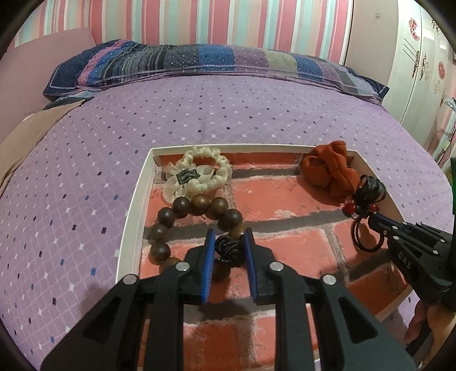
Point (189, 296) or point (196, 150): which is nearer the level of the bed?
point (196, 150)
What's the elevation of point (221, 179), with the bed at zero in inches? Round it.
1
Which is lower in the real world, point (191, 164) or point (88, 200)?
point (88, 200)
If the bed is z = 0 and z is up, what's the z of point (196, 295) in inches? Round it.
3
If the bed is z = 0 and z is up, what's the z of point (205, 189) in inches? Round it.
1
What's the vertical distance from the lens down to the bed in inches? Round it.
6
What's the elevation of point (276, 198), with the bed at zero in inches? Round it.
0
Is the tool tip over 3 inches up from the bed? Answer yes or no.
No
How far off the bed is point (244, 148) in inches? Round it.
1
